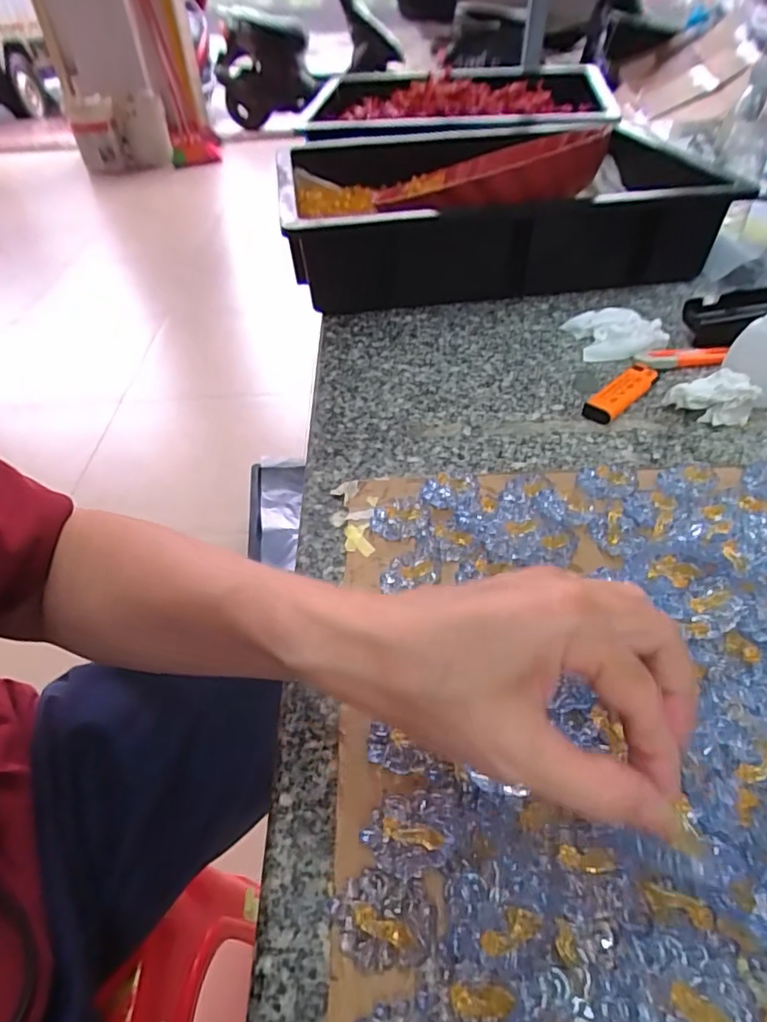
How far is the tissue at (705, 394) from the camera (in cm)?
42.8
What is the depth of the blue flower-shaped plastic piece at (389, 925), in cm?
20.7
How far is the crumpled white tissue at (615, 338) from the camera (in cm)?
51.0
